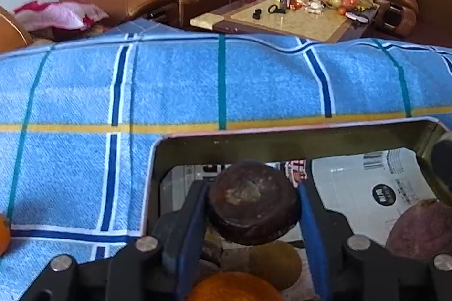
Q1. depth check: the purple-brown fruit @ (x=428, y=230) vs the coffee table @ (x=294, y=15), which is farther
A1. The coffee table lies farther out.

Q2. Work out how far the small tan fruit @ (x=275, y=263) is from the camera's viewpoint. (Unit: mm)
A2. Somewhere near 127 millimetres.

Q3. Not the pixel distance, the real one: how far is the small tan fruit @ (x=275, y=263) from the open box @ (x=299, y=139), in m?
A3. Looks like 0.08 metres.

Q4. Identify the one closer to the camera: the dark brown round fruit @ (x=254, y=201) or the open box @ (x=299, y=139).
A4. The dark brown round fruit sits closer.

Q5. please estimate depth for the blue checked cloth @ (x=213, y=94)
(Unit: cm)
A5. It's about 21 centimetres away.

